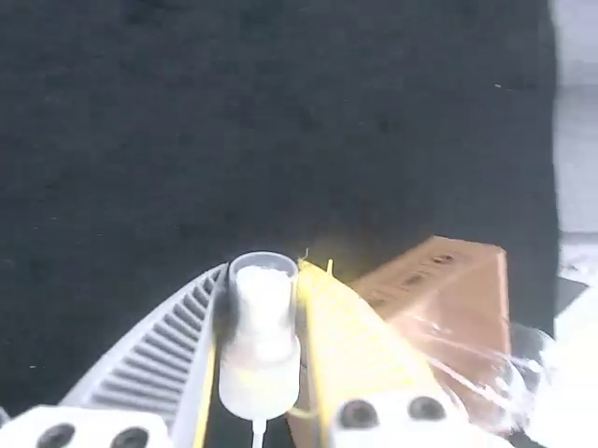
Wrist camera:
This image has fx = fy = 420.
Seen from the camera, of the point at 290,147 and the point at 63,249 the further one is the point at 290,147.
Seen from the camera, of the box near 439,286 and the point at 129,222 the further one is the box near 439,286.
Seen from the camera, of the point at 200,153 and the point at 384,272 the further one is the point at 384,272.
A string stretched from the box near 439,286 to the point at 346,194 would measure 3.0 in.
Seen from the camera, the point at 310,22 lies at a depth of 9.3 in.
